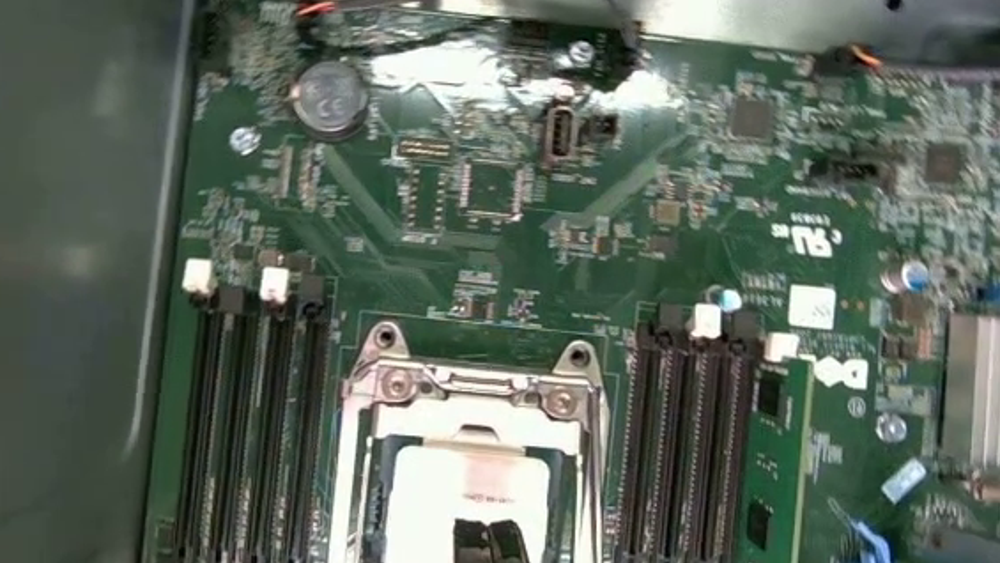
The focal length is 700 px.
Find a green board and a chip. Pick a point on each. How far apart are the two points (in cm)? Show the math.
Green board: at (438, 223), depth ~ 20.2 cm
Chip: at (753, 114), depth ~ 20.5 cm
Gap across the image ~ 9.8 cm
Depth gap = 20.5 - 20.2 = 0.3 cm
Straight-line distance = sqrt(gap across the image**2 + depth gap**2) = sqrt(9.8**2 + 0.3**2) = 9.8 cm
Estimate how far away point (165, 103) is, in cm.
19.2
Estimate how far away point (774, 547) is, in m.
0.18
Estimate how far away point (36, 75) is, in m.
0.13
